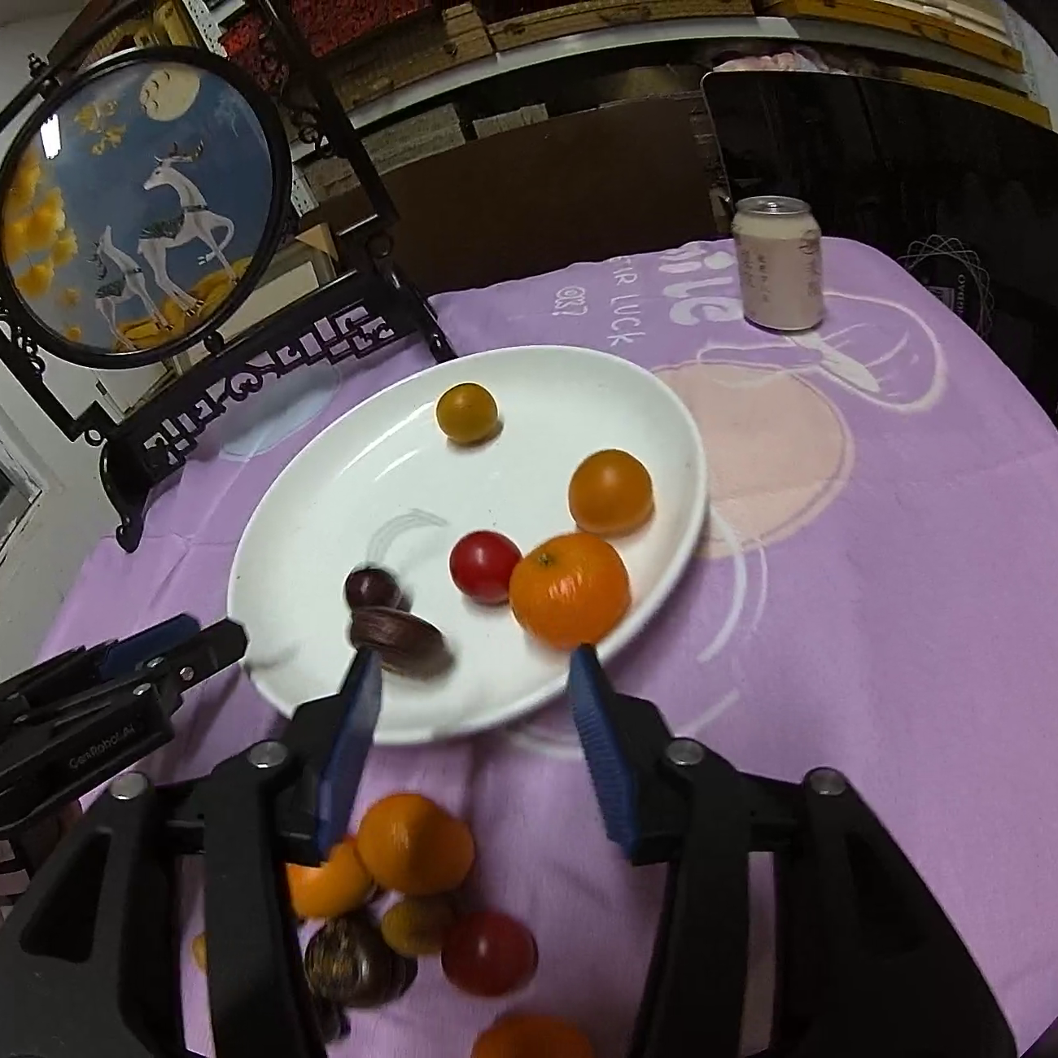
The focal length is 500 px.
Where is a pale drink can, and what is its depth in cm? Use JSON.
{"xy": [780, 263], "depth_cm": 24.8}
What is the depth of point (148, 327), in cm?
36.0
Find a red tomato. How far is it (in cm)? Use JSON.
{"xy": [488, 953], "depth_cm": 11.1}
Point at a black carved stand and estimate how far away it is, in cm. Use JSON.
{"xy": [145, 204], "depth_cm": 28.4}
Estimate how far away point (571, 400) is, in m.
0.289
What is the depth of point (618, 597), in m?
0.172
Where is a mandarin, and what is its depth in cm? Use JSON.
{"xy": [570, 588], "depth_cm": 17.3}
